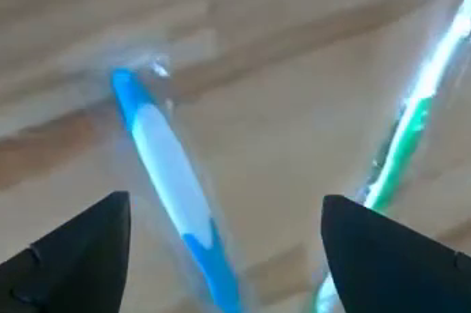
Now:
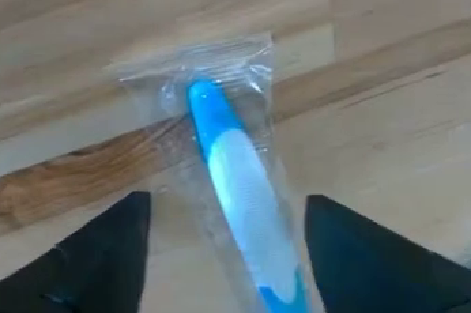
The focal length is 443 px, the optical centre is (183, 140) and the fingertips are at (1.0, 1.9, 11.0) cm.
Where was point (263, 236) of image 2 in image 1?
[181, 191]
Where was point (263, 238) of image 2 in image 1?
[181, 193]
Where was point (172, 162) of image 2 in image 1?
[104, 132]
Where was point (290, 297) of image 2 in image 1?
[209, 243]
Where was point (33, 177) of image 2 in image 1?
out of view
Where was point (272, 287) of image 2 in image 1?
[194, 234]
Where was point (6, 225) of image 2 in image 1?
out of view
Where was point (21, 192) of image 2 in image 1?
out of view
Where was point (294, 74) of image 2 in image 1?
[187, 65]
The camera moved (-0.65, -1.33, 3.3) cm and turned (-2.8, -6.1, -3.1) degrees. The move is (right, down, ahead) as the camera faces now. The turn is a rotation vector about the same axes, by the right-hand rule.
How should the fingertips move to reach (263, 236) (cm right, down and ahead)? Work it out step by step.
Match in image 1: (181, 191)
Lens distortion: small
Corrected for the turn = (181, 191) rotated by (2.8, 6.1, 3.1) degrees = (226, 170)
Shift in y = 170 - 236 = -66 px
Pixels from centre = 170 - 140 = 30 px
Depth = (focal length * move down - pixels from centre * move ahead) / shift = (443 * (-1.33) - 30 * 3.3) / (-66) = (-589.19 - 99) / (-66) = -688.19 / (-66) = 10.4 cm
Right of the camera = (x - centre x) * depth / focal length = (263 - 183) * 10.4 / 443 = 1.9 cm
Down from the camera = (y - centre y) * depth / focal length = (236 - 140) * 10.4 / 443 = 2.3 cm
Offset = (right, down, depth) - fingertips = (1.9, 2.3, 10.4) - (1.0, 1.9, 11.0) = (0.9, 0.4, -0.6) cm
Would the fingertips close on that exact spot? yes
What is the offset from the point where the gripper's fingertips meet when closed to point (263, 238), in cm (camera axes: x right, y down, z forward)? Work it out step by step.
Match in image 1: (181, 193)
Lens distortion: small
Corrected for the turn = (181, 193) rotated by (2.8, 6.1, 3.1) degrees = (226, 172)
Shift in y = 172 - 238 = -66 px
Pixels from centre = 172 - 140 = 32 px
Depth = (focal length * move down - pixels from centre * move ahead) / shift = (443 * (-1.33) - 32 * 3.3) / (-66) = (-589.19 - 105.6) / (-66) = -694.79 / (-66) = 10.5 cm
Right of the camera = (x - centre x) * depth / focal length = (263 - 183) * 10.5 / 443 = 1.9 cm
Down from the camera = (y - centre y) * depth / focal length = (238 - 140) * 10.5 / 443 = 2.3 cm
Offset = (right, down, depth) - fingertips = (1.9, 2.3, 10.5) - (1.0, 1.9, 11.0) = (0.9, 0.4, -0.5) cm
Would the fingertips close on that exact spot? yes
